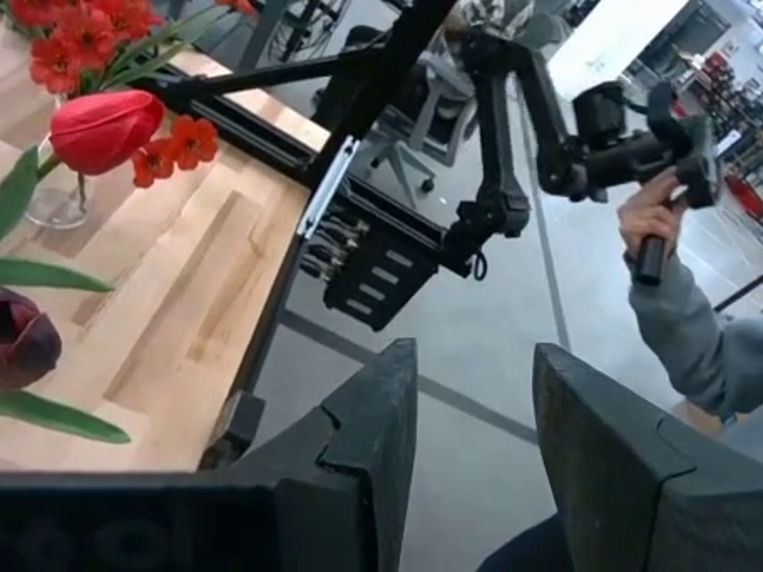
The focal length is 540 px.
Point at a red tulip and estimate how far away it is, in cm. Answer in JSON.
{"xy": [104, 122], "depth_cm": 22.6}
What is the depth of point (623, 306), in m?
3.35
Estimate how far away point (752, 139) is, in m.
4.89
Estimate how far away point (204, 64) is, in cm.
85.1
